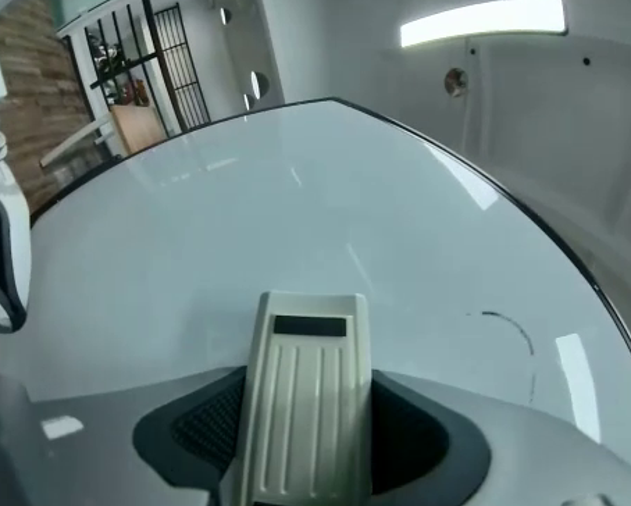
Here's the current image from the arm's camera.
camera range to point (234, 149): 297 mm
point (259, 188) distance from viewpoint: 218 mm
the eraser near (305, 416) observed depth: 67 mm
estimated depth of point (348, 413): 67 mm
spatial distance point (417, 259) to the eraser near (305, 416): 129 mm
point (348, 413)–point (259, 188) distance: 213 mm
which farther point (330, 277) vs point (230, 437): point (330, 277)
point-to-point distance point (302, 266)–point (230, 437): 111 mm
